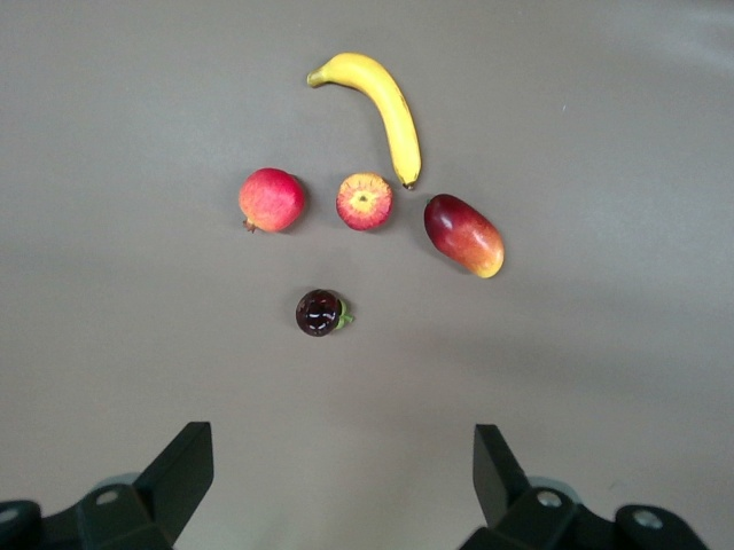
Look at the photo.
<question>How far forward of the tool tip is the larger plain red fruit located at (271, 195), along the tool axis, in cm?</question>
<answer>38 cm</answer>
<question>In tool terms, how much left/right and up/down until the tool tip points at the larger plain red fruit located at (271, 195), in cm?</question>
<answer>11 cm to the left / 13 cm up</answer>
<question>Figure out the distance from the fingertips to the small dark round fruit located at (319, 312). Use cm.</question>
<answer>41 cm</answer>
